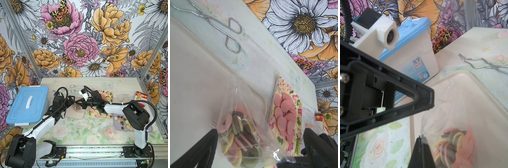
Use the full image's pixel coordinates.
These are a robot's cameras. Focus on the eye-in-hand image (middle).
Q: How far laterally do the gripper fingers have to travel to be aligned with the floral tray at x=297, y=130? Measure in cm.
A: 15.8 centimeters right.
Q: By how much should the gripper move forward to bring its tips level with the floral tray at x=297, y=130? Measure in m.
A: 0.214 meters.
